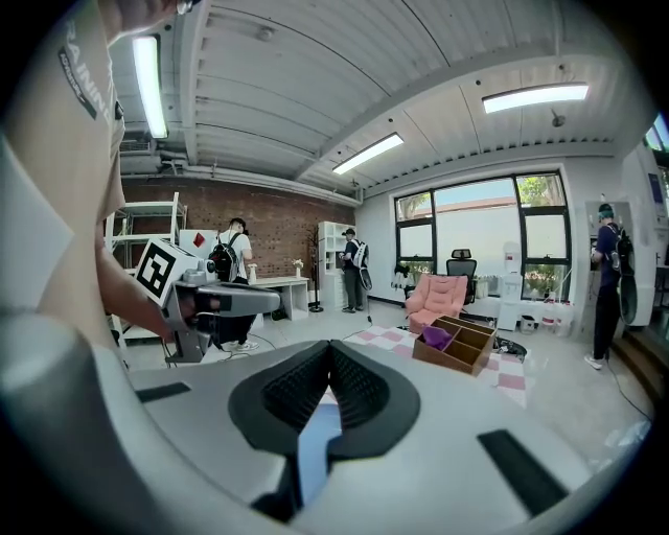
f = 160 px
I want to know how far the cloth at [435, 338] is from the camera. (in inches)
15.1 in
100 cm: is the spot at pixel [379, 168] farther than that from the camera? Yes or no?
Yes
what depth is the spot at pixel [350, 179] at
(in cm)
332.7 cm
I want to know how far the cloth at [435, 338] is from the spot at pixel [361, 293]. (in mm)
2855 mm
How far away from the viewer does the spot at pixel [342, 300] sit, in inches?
129.1 in
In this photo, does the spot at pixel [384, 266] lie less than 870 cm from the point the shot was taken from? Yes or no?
Yes
